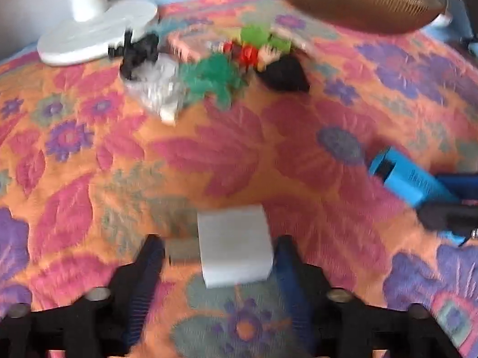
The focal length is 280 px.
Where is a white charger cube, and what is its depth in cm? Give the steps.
Location: (236, 244)
Edges: (200, 251), (271, 241)
Size in the image = √((271 − 200)² + (251 − 241)²) = 72 px
Real size ≈ 2.9 cm
Distance = focal length × real size ÷ size in the image = 280 × 2.9 ÷ 72 = 11.3 cm
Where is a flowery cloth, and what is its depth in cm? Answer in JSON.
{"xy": [44, 188], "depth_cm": 15.4}
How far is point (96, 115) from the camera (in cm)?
19.6
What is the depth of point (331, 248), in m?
0.13
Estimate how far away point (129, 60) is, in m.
0.19
